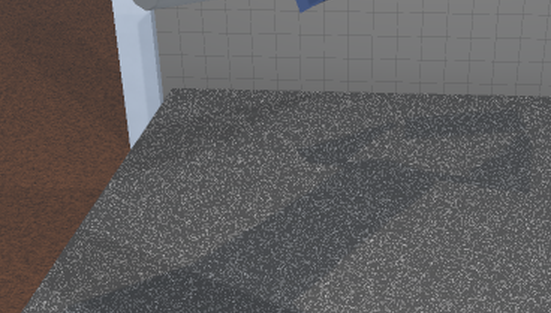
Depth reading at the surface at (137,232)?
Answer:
Roughly 25.7 inches from the viewpoint.
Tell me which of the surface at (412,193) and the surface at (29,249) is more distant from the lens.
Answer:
The surface at (29,249), I'd say.
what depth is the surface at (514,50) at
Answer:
Somewhere near 33.5 inches.
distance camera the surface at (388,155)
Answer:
I'd estimate 29.8 inches.
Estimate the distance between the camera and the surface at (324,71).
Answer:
About 35.2 inches.
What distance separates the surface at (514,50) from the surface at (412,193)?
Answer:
Roughly 10.2 inches.
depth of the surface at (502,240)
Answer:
24.3 inches or so.
